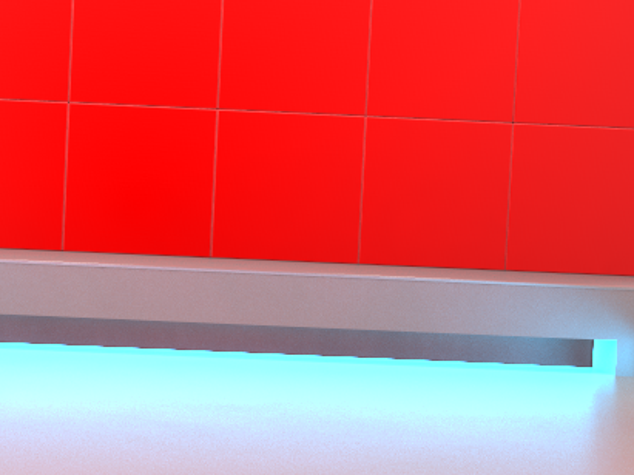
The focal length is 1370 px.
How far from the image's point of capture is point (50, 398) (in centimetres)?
288

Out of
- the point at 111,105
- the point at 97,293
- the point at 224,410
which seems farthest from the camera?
the point at 111,105

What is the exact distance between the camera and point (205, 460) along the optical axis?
7.53 ft

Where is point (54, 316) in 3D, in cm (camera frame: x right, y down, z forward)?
(-77, 23, 394)

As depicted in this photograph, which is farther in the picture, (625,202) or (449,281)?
(625,202)

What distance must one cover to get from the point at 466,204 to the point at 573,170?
0.38 meters

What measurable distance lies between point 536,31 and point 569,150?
0.42 m

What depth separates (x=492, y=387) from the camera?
3518 millimetres

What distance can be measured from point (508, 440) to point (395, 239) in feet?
6.60

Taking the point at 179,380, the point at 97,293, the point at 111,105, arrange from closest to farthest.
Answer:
the point at 179,380 < the point at 97,293 < the point at 111,105

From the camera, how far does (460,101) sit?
4.69 metres

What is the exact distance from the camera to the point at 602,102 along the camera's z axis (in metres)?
4.75

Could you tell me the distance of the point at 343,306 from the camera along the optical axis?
12.6 feet

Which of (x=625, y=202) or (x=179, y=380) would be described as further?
(x=625, y=202)

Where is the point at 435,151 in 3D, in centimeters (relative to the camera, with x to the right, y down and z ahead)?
(40, -29, 469)

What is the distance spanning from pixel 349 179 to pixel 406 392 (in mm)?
1442

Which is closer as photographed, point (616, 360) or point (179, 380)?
point (179, 380)

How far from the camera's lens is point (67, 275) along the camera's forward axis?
3.75 metres

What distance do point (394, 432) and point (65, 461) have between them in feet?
2.48

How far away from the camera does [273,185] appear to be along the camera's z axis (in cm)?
462

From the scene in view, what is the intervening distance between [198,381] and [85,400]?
46 cm

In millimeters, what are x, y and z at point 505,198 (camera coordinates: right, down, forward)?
(630, -132, 4722)

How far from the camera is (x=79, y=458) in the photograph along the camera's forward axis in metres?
2.24
